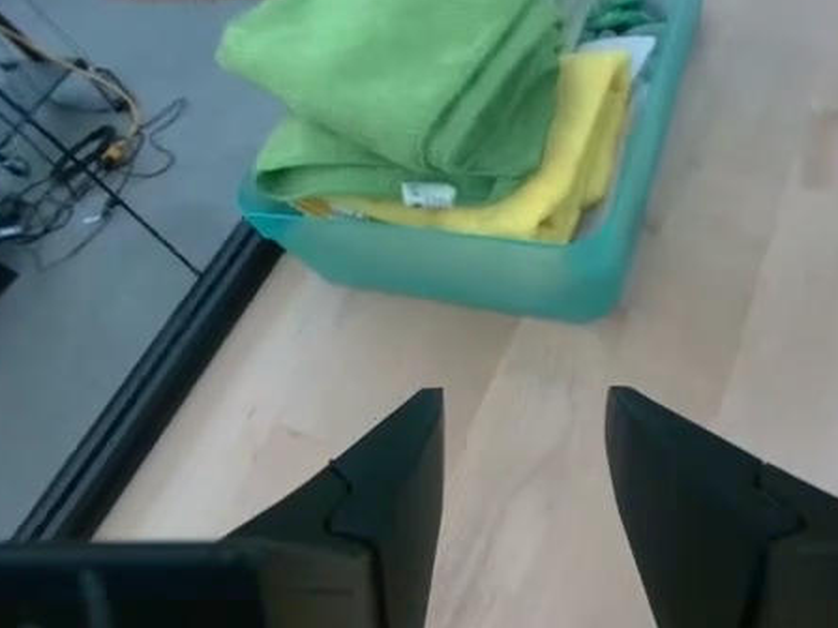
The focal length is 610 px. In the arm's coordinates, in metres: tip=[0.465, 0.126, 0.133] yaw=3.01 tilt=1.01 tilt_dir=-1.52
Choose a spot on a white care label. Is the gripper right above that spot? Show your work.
White care label: pixel (432, 195)
Going straight down, the gripper lands at: (608, 584)
Offset right in the image ≈ -0.043 m
Offset up in the image ≈ 0.130 m
Image right, in the arm's axes = (cos(yaw), sin(yaw)) = (cos(3.01), sin(3.01)) = (-0.991, 0.131)
Image up, in the arm's axes = (-sin(yaw), cos(yaw)) = (-0.131, -0.991)
Move = offset right × image right + offset up × image up = -0.043 × (-0.991, 0.131) + 0.130 × (-0.131, -0.991) = (0.026, -0.134) m
Target = tip + move = (0.465, 0.126) + (0.026, -0.134) = (0.491, -0.008) m
Distance to move = √(0.026² + (-0.134)²) = 0.136 m
Lined up (within 0.02 m)? 0.136 ≥ 0.02, so no
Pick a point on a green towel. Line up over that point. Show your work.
Green towel: pixel (405, 57)
Going straight down, the gripper lands at: (608, 584)
Offset right in the image ≈ -0.052 m
Offset up in the image ≈ 0.201 m
Image right, in the arm's axes = (cos(yaw), sin(yaw)) = (cos(3.01), sin(3.01)) = (-0.991, 0.131)
Image up, in the arm's axes = (-sin(yaw), cos(yaw)) = (-0.131, -0.991)
Move = offset right × image right + offset up × image up = -0.052 × (-0.991, 0.131) + 0.201 × (-0.131, -0.991) = (0.025, -0.206) m
Target = tip + move = (0.465, 0.126) + (0.025, -0.206) = (0.490, -0.080) m
Distance to move = √(0.025² + (-0.206)²) = 0.208 m
Lined up before moving (within 0.02 m)? 0.208 ≥ 0.02, so no
